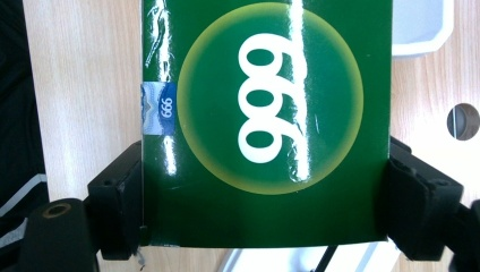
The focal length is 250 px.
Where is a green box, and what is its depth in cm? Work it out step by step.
Pixel: (265, 86)
Opposite edges: (144, 124), (388, 124)
Apparent span = 388 - 144 = 244 px
True span ≈ 7.7 cm
Distance from the camera = focal length · true span / apparent span = 250 · 7.7 / 244 = 7.9 cm
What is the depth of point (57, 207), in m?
0.063
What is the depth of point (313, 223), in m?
0.079
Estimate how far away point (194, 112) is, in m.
0.076
